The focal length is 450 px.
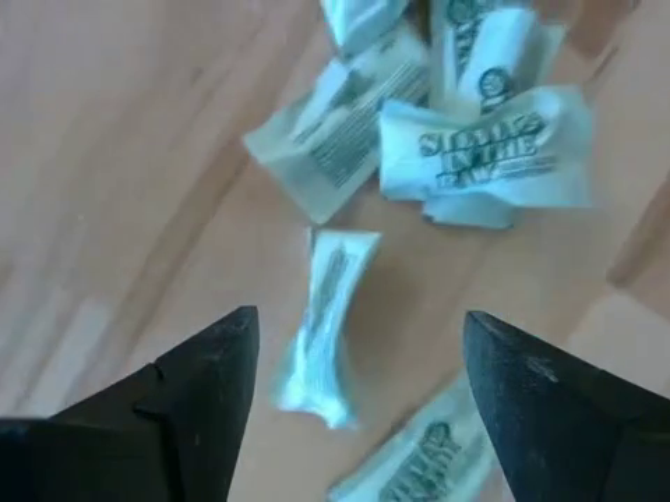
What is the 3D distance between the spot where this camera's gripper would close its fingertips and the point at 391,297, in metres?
0.037

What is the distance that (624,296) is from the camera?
156 millimetres

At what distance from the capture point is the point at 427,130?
0.414 feet

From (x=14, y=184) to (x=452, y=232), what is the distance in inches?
5.20

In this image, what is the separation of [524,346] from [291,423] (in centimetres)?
8.6

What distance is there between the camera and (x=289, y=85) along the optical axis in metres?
0.135

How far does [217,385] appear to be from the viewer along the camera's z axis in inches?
2.98

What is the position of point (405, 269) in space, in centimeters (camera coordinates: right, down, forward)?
(2.2, 0.6, 14.5)

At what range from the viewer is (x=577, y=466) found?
0.068 meters

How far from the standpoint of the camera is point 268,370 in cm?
14.2

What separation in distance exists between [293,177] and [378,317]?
51 mm

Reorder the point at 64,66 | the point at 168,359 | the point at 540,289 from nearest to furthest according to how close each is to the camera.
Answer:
the point at 168,359 → the point at 64,66 → the point at 540,289

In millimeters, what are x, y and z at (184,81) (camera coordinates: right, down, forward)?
(-44, -49, 131)

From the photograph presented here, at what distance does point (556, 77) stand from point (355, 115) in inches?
2.67

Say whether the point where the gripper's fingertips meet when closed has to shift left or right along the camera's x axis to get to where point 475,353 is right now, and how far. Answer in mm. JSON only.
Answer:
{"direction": "right", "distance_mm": 23}

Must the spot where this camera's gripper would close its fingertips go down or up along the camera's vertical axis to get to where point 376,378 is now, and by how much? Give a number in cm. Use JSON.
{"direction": "down", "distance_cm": 2.1}

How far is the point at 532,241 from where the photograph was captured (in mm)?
149

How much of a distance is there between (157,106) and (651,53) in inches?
6.22

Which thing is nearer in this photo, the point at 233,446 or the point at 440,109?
the point at 233,446

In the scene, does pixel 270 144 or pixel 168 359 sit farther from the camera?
pixel 270 144

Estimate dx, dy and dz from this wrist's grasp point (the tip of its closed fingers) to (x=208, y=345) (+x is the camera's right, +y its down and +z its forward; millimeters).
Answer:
(-32, -3, -27)

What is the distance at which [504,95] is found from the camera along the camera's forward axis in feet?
0.417

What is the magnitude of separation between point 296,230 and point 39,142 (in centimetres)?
7.8

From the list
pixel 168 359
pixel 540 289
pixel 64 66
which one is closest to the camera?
pixel 168 359

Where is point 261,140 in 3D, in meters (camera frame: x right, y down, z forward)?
(-0.021, -0.032, 0.130)

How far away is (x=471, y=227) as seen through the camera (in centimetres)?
14.6
